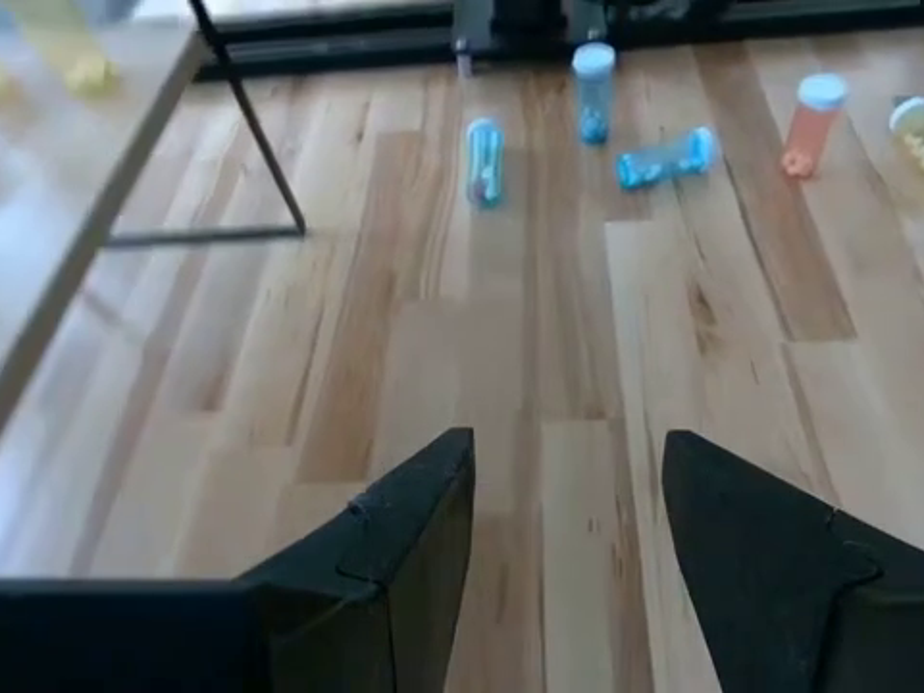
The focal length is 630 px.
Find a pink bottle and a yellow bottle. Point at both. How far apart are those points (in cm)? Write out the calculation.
Pink bottle: at (821, 89), depth ≈ 36.8 cm
Yellow bottle: at (915, 126), depth ≈ 41.6 cm
Offset in the image plane ≈ 8.7 cm
Depth offset = 41.6 - 36.8 = 4.8 cm
Distance = √(offset in the image plane² + depth offset²) = √(8.7² + 4.8²) = 9.9 cm
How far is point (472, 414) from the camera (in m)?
0.330
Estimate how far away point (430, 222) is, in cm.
41.7
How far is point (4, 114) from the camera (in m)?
0.267
